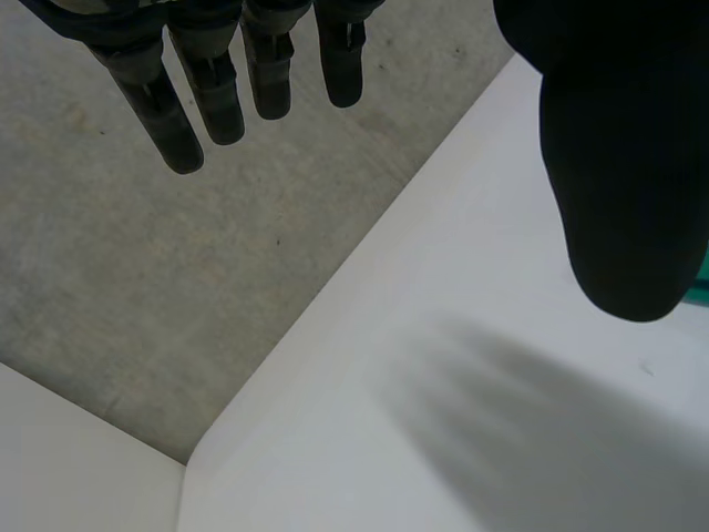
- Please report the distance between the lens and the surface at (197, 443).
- 67.2 cm
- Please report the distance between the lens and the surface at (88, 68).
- 56.0 cm
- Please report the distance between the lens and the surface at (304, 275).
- 68.5 cm
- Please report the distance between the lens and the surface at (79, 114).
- 56.6 cm
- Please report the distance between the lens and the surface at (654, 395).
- 19.4 cm
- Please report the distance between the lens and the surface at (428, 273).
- 43.5 cm
